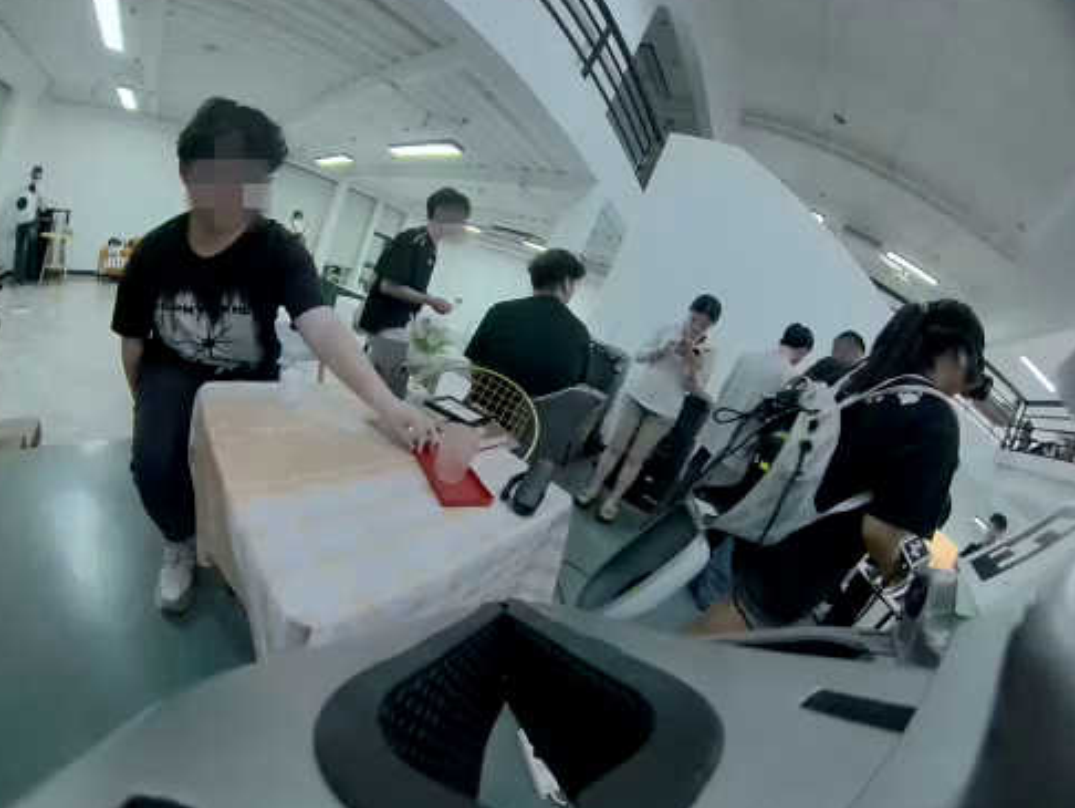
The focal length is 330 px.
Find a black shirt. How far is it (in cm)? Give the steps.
Location: (529, 339)
Edges: (487, 314), (583, 369)
Size in pixels = √((583 − 487)² + (369 − 314)²) = 111 px
Physical size ≈ 46.1 cm
Depth = focal length × physical size / size in pixels = 330 × 46.1 / 111 = 137.1 cm
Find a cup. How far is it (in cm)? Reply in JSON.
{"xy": [461, 443], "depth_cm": 60.7}
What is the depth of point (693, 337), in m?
1.733
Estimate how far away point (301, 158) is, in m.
3.425
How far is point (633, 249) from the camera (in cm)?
305.7
